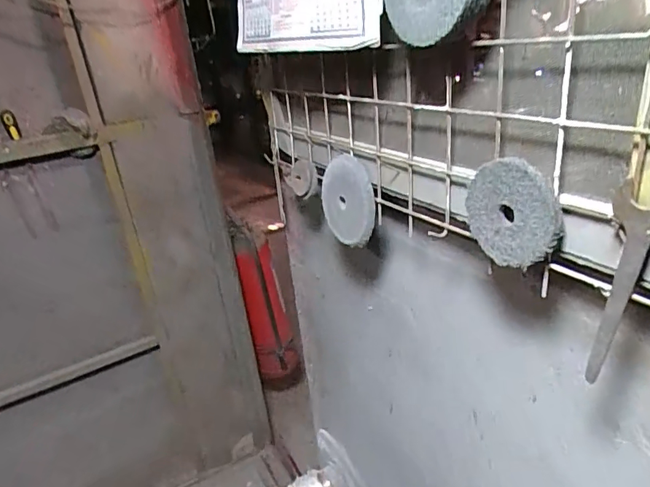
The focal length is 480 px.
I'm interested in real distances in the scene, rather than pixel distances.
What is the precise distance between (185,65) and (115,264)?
1.759 feet

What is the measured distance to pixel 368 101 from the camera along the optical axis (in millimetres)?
541

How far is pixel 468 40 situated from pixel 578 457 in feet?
1.372

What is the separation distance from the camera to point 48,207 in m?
1.152

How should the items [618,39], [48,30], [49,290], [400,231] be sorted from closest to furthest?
[618,39] → [400,231] → [48,30] → [49,290]

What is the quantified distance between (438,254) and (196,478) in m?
1.376

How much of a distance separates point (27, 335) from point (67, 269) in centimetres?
18.4

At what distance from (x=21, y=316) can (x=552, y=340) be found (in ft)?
3.922

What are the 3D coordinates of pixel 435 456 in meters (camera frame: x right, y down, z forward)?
(0.166, 0.320, 0.722)

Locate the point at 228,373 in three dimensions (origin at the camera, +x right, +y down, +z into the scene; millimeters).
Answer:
(-292, 394, 1454)

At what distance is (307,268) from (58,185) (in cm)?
68.7

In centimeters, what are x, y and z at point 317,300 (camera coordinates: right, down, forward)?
(-1.4, 10.4, 87.3)

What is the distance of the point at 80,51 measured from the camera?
1076mm

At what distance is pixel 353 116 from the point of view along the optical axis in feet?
1.969

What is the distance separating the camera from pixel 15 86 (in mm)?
1037

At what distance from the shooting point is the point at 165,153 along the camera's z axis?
122.8 centimetres

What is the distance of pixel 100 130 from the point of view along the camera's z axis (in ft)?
3.700

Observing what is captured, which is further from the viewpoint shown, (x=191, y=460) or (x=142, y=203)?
(x=191, y=460)

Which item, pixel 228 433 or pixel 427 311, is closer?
pixel 427 311

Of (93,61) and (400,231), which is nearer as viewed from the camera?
(400,231)

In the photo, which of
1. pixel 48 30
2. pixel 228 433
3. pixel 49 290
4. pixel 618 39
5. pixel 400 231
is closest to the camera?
pixel 618 39

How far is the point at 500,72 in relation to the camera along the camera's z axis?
38.3 cm

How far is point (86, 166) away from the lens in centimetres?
115.8
